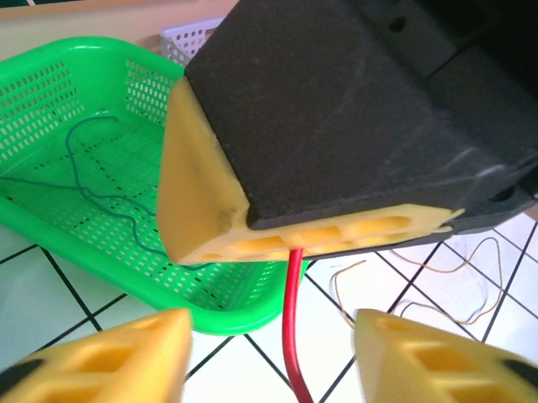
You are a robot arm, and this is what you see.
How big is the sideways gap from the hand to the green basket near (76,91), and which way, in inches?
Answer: left by 9.8
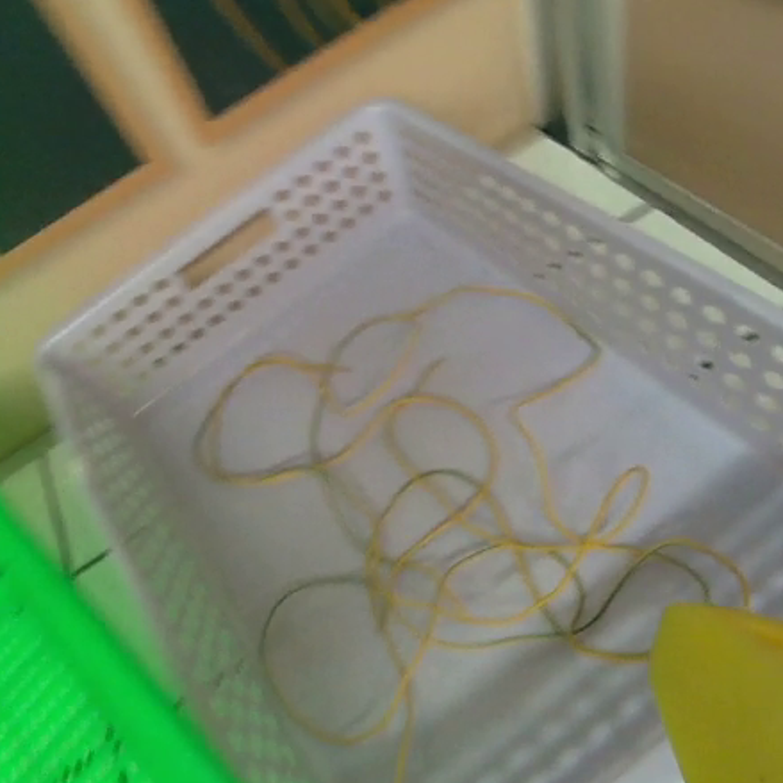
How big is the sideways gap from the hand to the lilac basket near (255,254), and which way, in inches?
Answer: left by 0.9
